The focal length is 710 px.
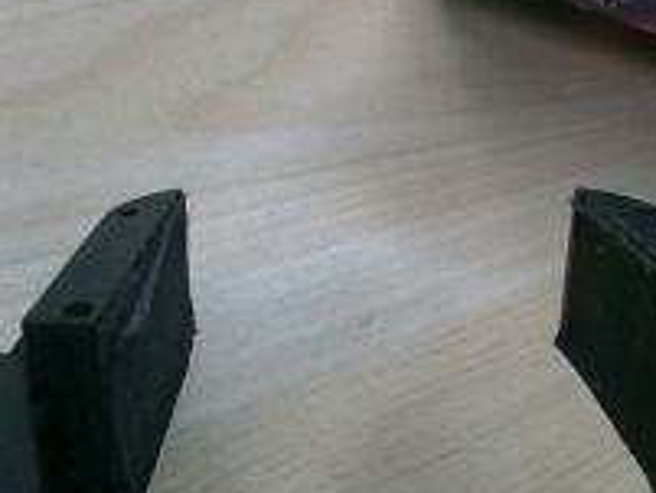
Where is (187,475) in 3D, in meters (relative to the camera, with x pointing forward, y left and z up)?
(0.110, 0.021, -0.034)

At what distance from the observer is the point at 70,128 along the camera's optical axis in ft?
0.409

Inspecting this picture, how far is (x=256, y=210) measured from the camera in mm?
131

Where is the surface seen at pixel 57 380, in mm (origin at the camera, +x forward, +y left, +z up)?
(66, 25, -12)

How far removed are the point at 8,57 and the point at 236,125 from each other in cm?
4.3

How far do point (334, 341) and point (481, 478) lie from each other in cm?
3.4

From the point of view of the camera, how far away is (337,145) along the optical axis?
0.467 ft

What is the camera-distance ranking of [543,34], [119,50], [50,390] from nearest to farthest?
[50,390], [119,50], [543,34]

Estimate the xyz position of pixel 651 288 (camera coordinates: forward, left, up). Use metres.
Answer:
(0.070, -0.032, -0.004)

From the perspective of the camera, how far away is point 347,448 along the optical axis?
0.392 ft

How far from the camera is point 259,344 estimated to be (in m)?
0.121

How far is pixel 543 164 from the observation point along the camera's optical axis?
15.9 centimetres

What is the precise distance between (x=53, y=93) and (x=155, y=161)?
22mm

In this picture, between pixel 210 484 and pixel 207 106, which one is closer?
pixel 210 484

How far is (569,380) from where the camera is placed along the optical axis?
0.139 meters

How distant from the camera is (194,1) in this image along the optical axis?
145 mm

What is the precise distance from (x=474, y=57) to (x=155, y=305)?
0.113m

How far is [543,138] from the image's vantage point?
0.162m

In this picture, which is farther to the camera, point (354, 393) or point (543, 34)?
point (543, 34)

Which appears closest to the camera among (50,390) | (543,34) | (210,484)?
(50,390)

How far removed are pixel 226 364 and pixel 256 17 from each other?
7.4 centimetres

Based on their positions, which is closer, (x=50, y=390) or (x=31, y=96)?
(x=50, y=390)

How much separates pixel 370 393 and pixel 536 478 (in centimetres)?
3.4
